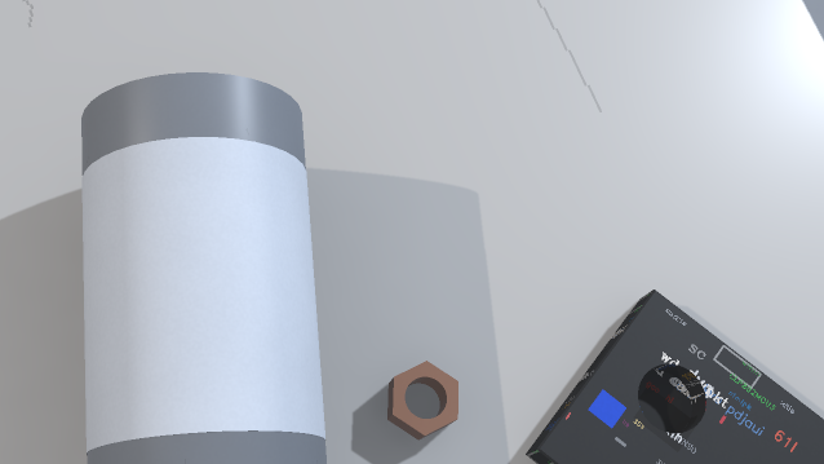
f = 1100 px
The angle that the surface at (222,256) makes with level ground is 11 degrees.
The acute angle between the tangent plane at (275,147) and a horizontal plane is 43 degrees.
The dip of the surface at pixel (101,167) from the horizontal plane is 52 degrees.
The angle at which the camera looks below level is 69 degrees.
